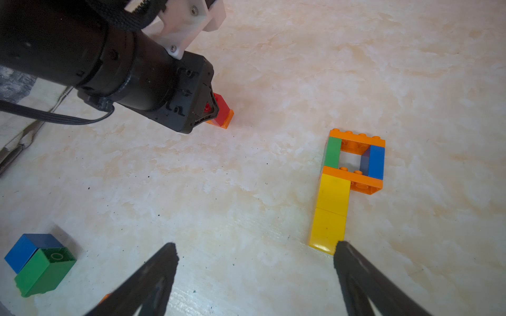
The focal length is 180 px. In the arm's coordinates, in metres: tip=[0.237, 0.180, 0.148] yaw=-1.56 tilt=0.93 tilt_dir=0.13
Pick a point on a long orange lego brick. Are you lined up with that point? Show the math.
Long orange lego brick: pixel (355, 144)
Going straight down, the gripper lands at: (273, 249)
Offset right in the image ≈ 0.112 m
Offset up in the image ≈ 0.114 m
Image right, in the arm's axes = (cos(yaw), sin(yaw)) = (cos(-1.56), sin(-1.56)) = (0.011, -1.000)
Image up, in the arm's axes = (-sin(yaw), cos(yaw)) = (1.000, 0.011)
Move = offset right · image right + offset up · image up = 0.112 · (0.011, -1.000) + 0.114 · (1.000, 0.011) = (0.115, -0.111) m
New position = tip + move = (0.237, 0.180) + (0.115, -0.111) = (0.352, 0.069) m
Length of the move = √(0.115² + (-0.111)²) = 0.160 m
Lined up (within 0.02 m)? 0.160 ≥ 0.02, so no
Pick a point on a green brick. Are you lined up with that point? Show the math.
Green brick: pixel (332, 147)
Going straight down, the gripper lands at: (273, 249)
Offset right in the image ≈ 0.082 m
Offset up in the image ≈ 0.109 m
Image right, in the arm's axes = (cos(yaw), sin(yaw)) = (cos(-1.56), sin(-1.56)) = (0.011, -1.000)
Image up, in the arm's axes = (-sin(yaw), cos(yaw)) = (1.000, 0.011)
Move = offset right · image right + offset up · image up = 0.082 · (0.011, -1.000) + 0.109 · (1.000, 0.011) = (0.110, -0.081) m
New position = tip + move = (0.237, 0.180) + (0.110, -0.081) = (0.347, 0.099) m
Length of the move = √(0.110² + (-0.081)²) = 0.137 m
Lined up (within 0.02 m)? 0.137 ≥ 0.02, so no
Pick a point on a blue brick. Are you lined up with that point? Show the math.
Blue brick: pixel (373, 157)
Going straight down, the gripper lands at: (273, 249)
Offset right in the image ≈ 0.125 m
Offset up in the image ≈ 0.093 m
Image right, in the arm's axes = (cos(yaw), sin(yaw)) = (cos(-1.56), sin(-1.56)) = (0.011, -1.000)
Image up, in the arm's axes = (-sin(yaw), cos(yaw)) = (1.000, 0.011)
Move = offset right · image right + offset up · image up = 0.125 · (0.011, -1.000) + 0.093 · (1.000, 0.011) = (0.094, -0.124) m
New position = tip + move = (0.237, 0.180) + (0.094, -0.124) = (0.331, 0.056) m
Length of the move = √(0.094² + (-0.124)²) = 0.156 m
Lined up (within 0.02 m)? 0.156 ≥ 0.02, so no
